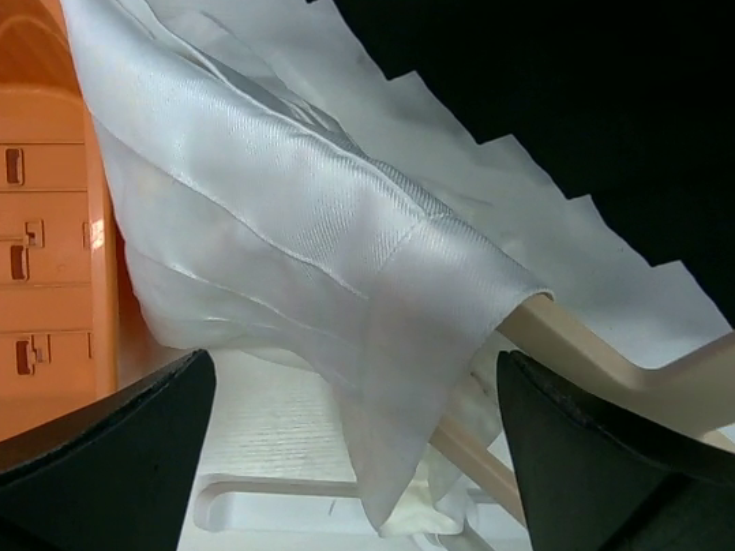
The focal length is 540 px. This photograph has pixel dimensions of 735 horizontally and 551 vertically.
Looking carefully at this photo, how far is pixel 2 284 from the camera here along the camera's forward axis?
36.9 cm

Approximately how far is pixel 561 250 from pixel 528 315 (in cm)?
35.7

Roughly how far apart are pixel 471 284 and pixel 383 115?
0.330 m

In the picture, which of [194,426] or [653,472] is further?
[194,426]

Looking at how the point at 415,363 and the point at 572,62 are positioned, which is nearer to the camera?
the point at 415,363

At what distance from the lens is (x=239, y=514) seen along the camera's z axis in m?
0.386

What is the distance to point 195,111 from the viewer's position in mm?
163

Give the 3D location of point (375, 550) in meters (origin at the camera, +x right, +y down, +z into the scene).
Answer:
(0.007, 0.222, 0.421)

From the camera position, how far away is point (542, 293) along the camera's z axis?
12.8 centimetres

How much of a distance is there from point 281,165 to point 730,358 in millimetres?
116

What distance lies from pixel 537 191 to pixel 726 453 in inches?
15.83

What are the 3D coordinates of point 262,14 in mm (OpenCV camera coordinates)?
(-80, -198, 417)

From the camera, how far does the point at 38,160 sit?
37.5cm

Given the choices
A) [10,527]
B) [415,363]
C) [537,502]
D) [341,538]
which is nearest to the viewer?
[10,527]

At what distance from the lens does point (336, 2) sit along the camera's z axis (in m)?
0.328

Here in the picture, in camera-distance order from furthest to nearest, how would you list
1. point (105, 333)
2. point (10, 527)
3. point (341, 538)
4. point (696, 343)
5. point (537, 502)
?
point (696, 343) > point (341, 538) > point (105, 333) > point (537, 502) > point (10, 527)

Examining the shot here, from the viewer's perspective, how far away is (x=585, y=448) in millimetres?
88

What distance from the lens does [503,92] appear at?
338 millimetres

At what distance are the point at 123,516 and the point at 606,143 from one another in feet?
1.068

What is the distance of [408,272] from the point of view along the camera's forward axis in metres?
0.138

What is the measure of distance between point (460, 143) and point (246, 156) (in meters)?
0.316

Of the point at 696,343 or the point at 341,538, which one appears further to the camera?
the point at 696,343

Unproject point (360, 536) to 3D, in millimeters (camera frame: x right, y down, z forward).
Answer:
(-6, 210, 420)
